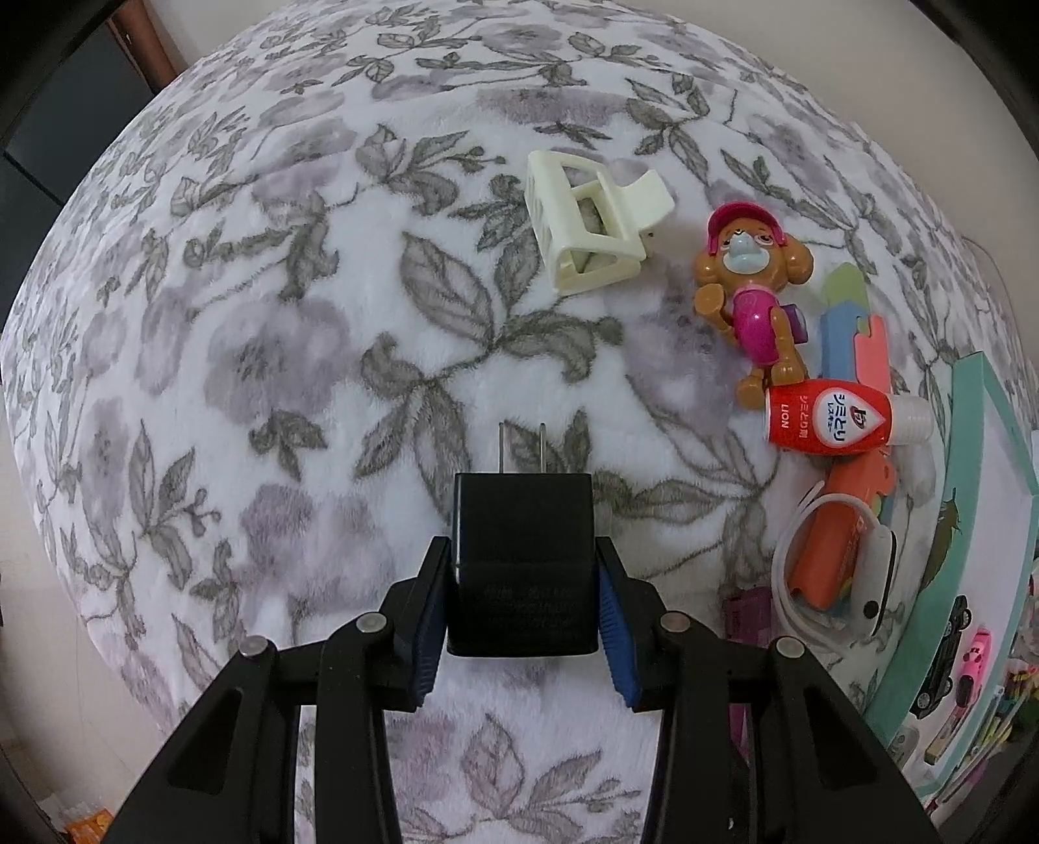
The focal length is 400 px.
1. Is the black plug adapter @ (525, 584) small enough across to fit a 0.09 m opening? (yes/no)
yes
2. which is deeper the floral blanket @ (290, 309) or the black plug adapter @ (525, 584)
My answer is the floral blanket.
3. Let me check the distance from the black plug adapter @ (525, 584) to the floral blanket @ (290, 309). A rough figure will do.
It comes to 0.14 m.
